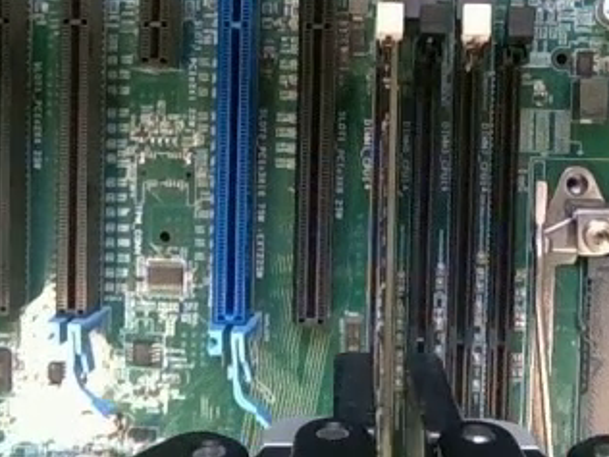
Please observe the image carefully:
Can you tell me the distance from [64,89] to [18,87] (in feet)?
0.042

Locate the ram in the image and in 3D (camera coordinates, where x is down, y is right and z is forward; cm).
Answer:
(392, 255), at (0.7, 2.3, 19.7)

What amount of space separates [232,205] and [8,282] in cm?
6.2

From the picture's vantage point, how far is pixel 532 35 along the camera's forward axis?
6.87 inches

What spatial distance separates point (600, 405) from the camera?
0.199m

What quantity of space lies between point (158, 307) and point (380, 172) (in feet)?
0.227

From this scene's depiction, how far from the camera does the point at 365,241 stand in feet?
0.658

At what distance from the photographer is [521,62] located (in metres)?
0.180

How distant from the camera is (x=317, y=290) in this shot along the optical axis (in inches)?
7.79

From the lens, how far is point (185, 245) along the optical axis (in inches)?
8.06

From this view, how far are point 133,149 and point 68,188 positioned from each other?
19 millimetres

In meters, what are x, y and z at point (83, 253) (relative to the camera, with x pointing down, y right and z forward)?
(0.006, -0.057, 0.202)

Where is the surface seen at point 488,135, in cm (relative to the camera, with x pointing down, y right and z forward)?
(-2.4, 4.7, 19.2)

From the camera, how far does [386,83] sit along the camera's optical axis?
18.8cm

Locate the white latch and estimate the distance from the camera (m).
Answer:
(390,22), 0.174 m

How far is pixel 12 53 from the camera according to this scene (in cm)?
19.6
